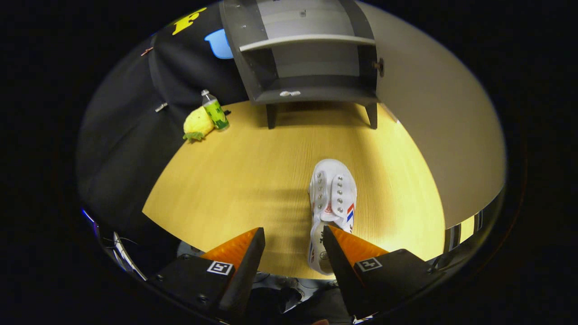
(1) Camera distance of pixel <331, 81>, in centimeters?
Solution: 38.2 centimeters or so.
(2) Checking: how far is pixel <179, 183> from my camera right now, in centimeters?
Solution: 39.9 centimeters, roughly.
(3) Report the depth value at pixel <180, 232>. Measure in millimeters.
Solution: 280 millimeters or so.
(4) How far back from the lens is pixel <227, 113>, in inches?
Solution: It's 25.1 inches away.
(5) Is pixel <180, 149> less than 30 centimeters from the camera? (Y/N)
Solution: N.
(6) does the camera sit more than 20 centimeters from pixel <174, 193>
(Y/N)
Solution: Y.
